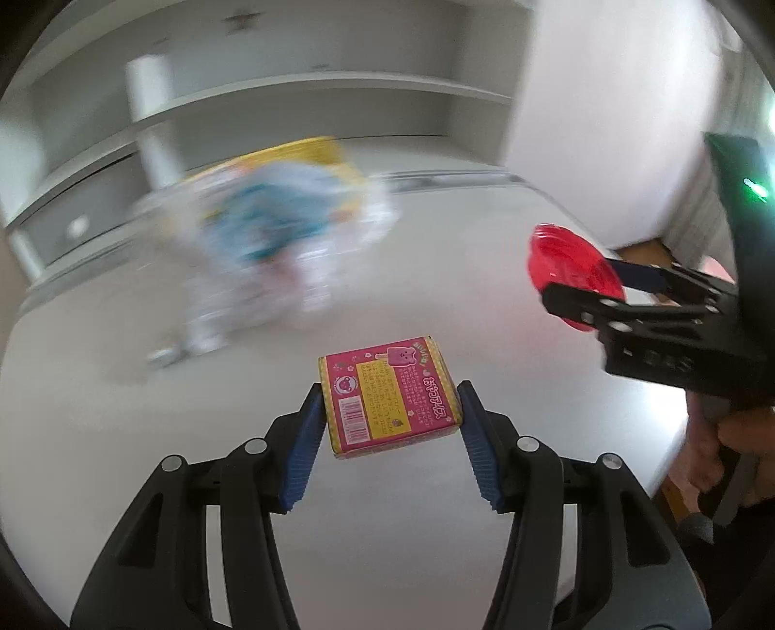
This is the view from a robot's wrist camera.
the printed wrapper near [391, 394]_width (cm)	4.9
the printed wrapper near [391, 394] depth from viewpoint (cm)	10.8
